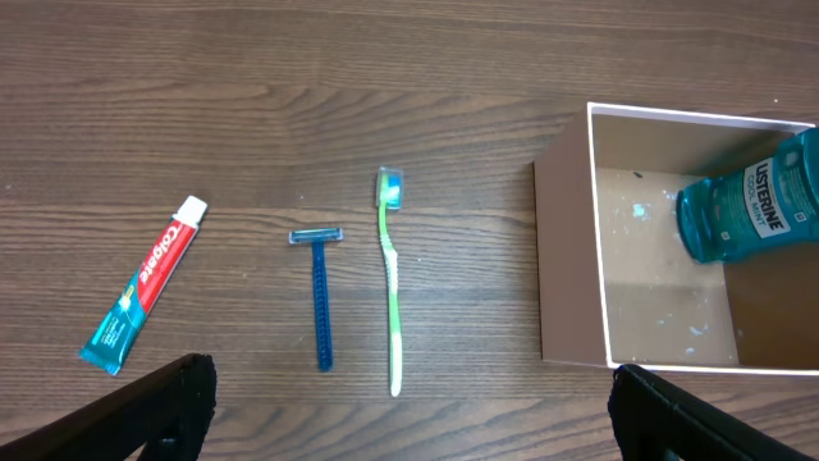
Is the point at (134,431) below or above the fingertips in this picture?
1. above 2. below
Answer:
2
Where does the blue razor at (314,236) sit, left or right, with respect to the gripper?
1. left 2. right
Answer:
1
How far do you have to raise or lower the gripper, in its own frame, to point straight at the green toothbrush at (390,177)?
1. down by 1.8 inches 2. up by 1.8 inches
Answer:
1
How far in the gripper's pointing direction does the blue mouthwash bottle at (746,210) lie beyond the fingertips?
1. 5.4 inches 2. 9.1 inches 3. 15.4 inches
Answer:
2
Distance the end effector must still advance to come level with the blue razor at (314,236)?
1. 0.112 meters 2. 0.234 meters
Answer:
2
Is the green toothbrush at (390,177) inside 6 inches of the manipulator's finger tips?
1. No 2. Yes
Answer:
1
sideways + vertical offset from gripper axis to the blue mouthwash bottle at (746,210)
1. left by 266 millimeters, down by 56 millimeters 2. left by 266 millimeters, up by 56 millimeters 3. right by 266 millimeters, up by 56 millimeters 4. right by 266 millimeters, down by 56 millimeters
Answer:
4
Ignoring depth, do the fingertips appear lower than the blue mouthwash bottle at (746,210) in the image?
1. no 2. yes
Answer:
2
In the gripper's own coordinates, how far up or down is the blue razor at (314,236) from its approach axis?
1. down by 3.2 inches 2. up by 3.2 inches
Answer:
1
